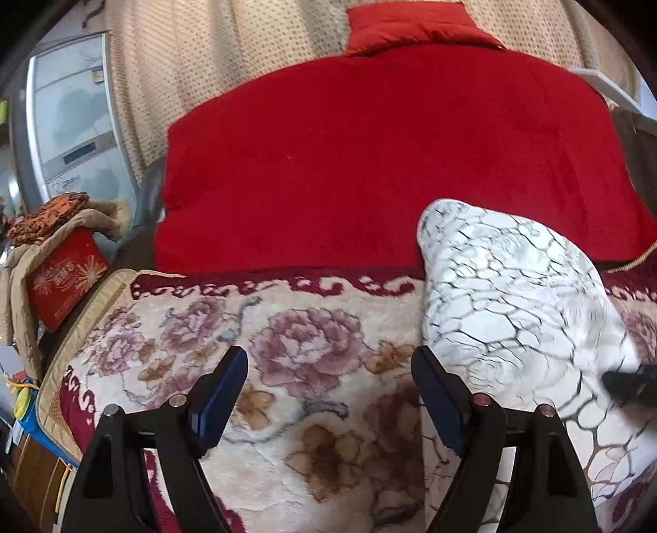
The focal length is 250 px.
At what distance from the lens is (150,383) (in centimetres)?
25.7

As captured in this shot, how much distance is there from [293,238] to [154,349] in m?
0.32

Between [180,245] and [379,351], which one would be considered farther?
[180,245]

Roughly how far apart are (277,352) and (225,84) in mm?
908

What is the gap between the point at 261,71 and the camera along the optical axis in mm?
600

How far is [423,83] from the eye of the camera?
38.5 cm

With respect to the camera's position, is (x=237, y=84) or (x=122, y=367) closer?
(x=122, y=367)

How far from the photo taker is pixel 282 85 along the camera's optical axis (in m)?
0.48

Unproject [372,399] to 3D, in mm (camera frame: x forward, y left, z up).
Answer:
(213, -40, -111)

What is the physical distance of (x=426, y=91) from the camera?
0.39 meters

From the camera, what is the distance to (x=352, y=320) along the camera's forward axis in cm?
30.6

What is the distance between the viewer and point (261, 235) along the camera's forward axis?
0.49 metres

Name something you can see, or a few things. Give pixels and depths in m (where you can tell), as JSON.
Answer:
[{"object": "floral blanket", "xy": [308, 349], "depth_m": 0.279}, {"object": "red box", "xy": [66, 279]}, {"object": "red blanket", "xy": [369, 164], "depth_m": 0.434}, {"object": "pale glass-fronted cabinet", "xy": [74, 122]}, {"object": "white garment", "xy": [505, 286], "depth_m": 0.182}, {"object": "beige dotted cover", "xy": [205, 61]}]

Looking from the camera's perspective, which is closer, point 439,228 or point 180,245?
point 439,228

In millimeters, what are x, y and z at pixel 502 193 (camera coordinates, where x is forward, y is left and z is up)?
(352, -313, 156)

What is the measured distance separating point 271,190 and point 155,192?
2.011 ft

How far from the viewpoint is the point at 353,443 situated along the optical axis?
179 millimetres

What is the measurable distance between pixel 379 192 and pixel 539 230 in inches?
11.22
